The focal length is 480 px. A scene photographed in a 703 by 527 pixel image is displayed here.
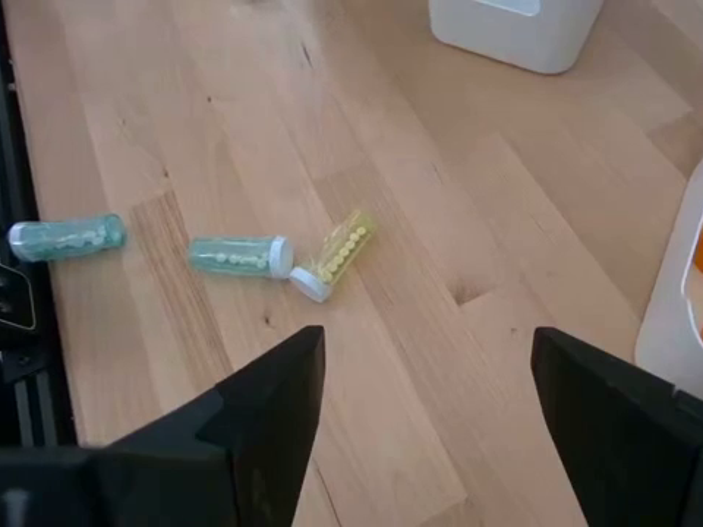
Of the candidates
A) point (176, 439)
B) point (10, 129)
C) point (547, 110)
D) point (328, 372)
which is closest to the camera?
point (176, 439)

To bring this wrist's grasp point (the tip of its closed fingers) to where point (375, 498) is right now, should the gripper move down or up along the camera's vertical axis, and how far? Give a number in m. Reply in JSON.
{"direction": "down", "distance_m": 0.108}

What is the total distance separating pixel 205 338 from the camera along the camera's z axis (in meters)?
0.31

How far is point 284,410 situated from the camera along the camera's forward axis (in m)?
0.07

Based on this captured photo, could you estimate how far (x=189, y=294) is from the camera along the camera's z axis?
0.32 m

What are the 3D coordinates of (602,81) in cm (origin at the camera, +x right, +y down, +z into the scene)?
(19.9, -14.4, 35.7)

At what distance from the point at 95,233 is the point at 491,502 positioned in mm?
298

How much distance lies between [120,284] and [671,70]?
1.448ft

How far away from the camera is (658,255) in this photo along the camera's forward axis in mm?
292

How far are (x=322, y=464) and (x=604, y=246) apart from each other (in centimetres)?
22.2

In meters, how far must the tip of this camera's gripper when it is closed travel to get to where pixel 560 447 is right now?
0.03

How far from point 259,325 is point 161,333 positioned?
2.49 inches

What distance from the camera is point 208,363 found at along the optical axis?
0.984 feet

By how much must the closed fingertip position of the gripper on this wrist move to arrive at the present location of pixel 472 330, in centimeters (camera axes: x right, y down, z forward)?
(5.4, 2.2, 17.9)

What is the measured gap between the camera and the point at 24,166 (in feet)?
1.28

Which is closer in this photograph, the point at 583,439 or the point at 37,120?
the point at 583,439

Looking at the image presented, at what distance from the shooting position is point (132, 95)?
0.41 metres

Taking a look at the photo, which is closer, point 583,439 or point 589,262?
point 583,439

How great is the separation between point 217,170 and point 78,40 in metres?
0.21

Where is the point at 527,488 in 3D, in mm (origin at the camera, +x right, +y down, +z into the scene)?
(95, 121, 247)

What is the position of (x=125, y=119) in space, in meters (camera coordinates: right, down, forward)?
(-0.180, -0.115, 0.396)

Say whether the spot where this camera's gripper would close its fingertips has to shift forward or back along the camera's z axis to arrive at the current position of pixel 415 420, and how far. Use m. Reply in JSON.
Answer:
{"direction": "forward", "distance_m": 0.161}

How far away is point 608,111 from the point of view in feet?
1.13

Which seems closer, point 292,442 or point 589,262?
point 292,442

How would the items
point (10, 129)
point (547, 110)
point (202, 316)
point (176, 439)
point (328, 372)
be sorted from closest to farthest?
point (176, 439) < point (328, 372) < point (202, 316) < point (547, 110) < point (10, 129)

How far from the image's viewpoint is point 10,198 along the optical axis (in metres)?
0.37

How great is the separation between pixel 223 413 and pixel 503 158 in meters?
0.32
